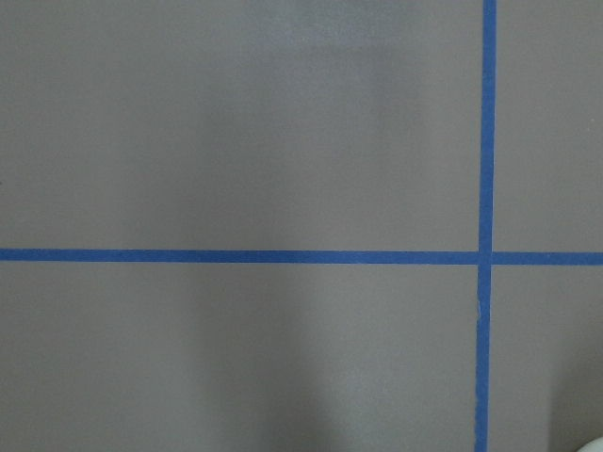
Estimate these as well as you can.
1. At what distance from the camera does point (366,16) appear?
13.0 inches
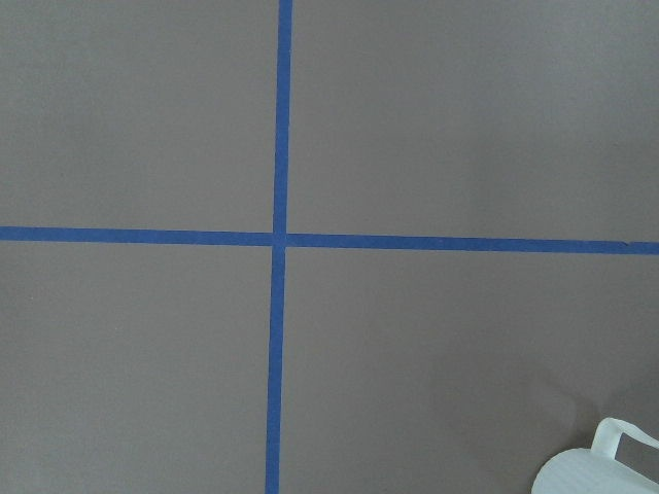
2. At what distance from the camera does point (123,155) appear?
13.8 inches
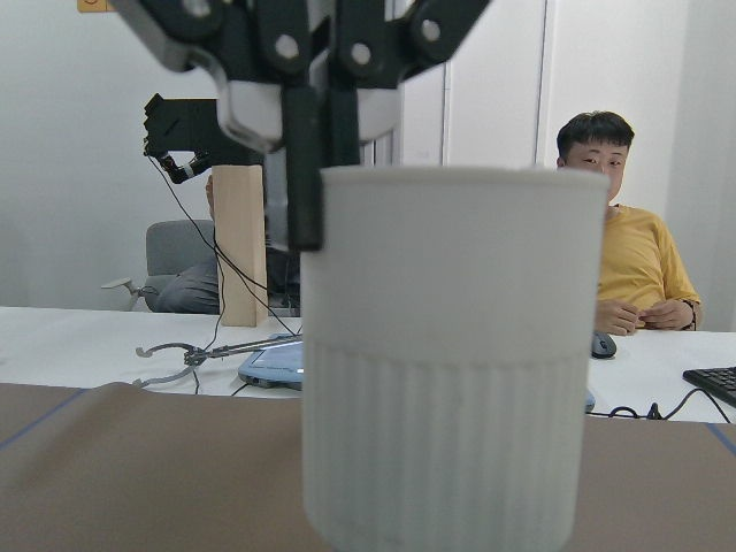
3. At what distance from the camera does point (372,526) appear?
4.7 inches
